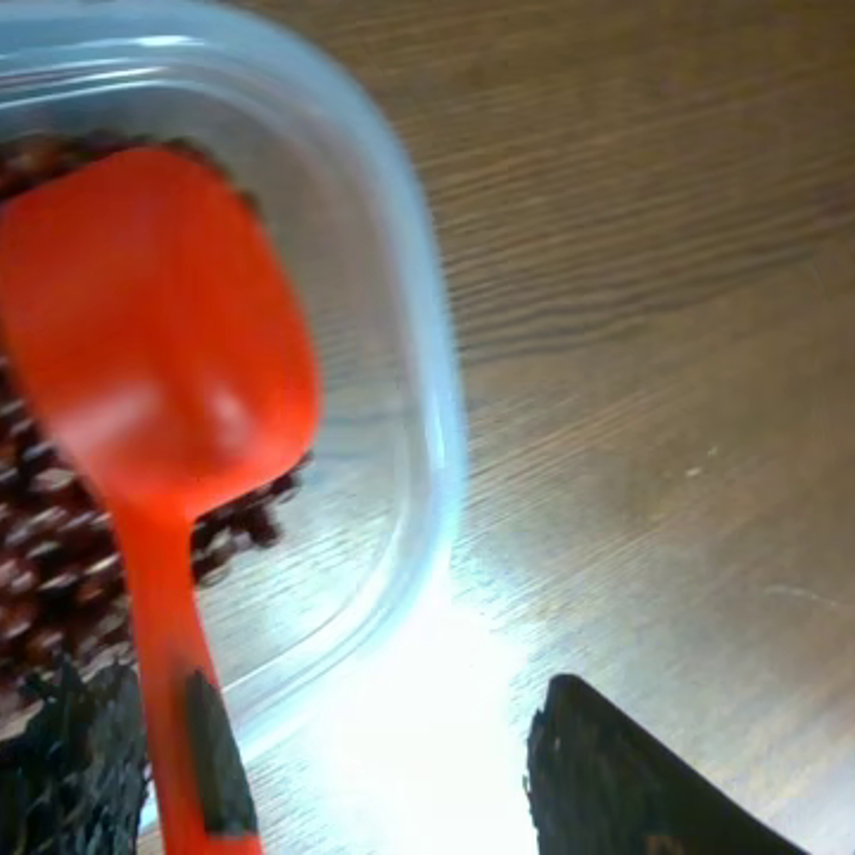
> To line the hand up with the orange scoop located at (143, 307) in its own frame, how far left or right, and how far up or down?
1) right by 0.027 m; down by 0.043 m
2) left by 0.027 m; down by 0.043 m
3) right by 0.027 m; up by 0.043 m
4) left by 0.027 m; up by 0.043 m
4
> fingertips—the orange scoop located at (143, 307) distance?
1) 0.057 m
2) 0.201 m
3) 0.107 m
1
